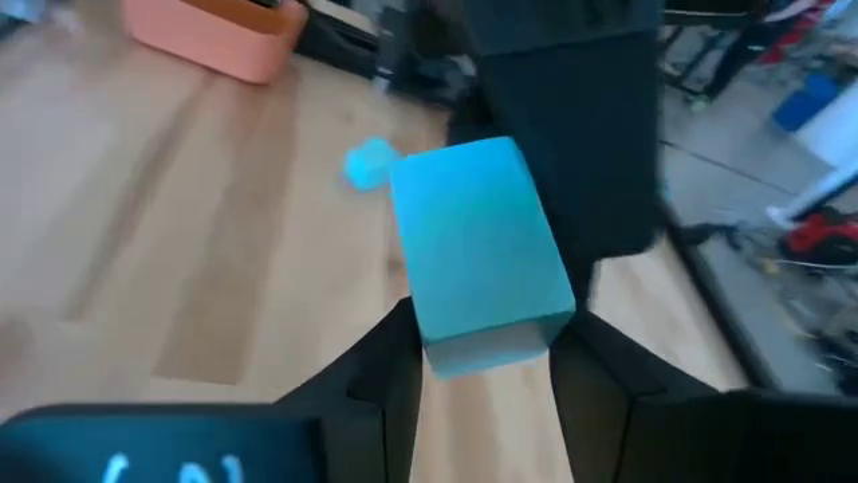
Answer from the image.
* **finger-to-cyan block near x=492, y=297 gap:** 0.03 m.
